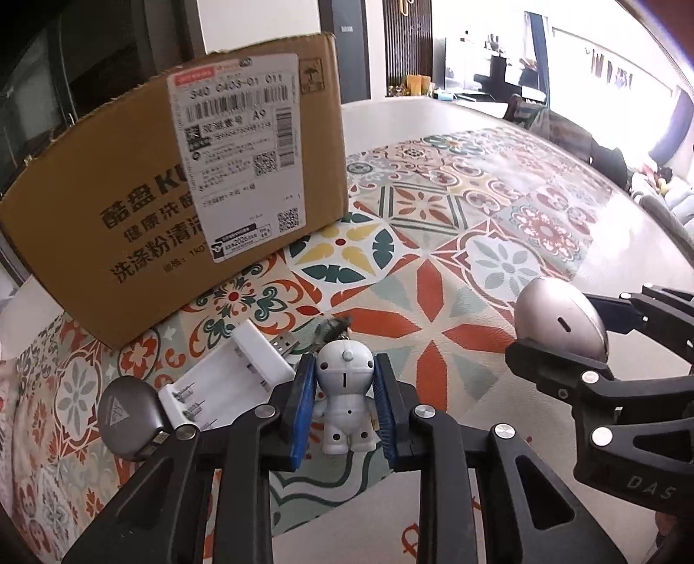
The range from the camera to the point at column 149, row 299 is 151 millimeters.
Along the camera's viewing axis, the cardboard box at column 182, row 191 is 125 millimeters out.
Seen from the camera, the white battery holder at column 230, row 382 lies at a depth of 135 millimeters.
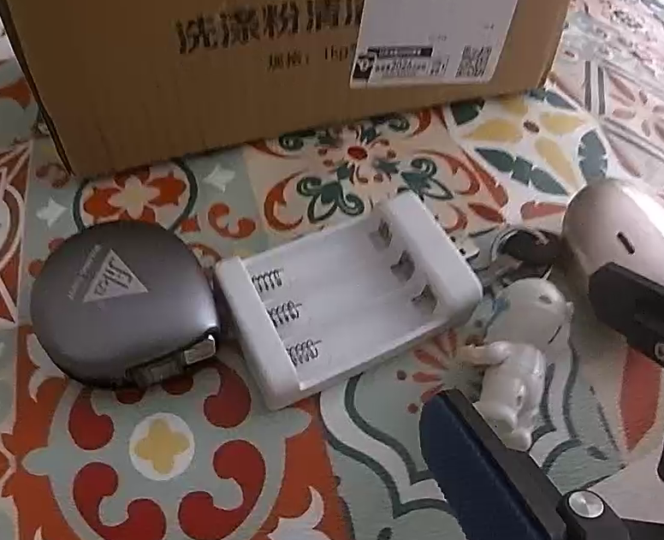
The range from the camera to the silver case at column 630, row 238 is 165 millimeters.
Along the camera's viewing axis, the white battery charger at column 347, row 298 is 169 millimeters out.
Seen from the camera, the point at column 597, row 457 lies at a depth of 151 millimeters.
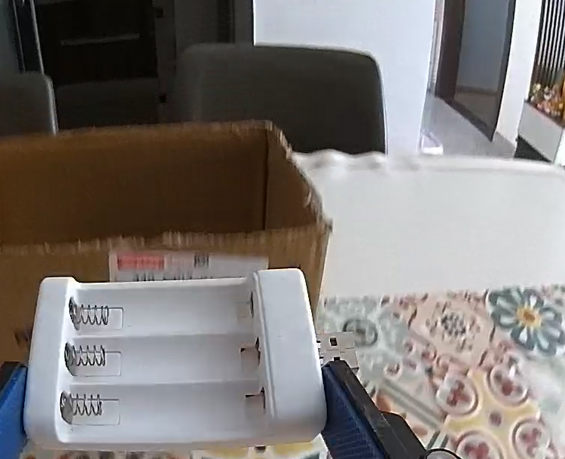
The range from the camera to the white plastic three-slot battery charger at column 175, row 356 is 118 millimeters.
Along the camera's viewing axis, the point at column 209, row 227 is 375 millimeters out.
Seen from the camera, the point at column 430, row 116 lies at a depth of 3237 millimeters.
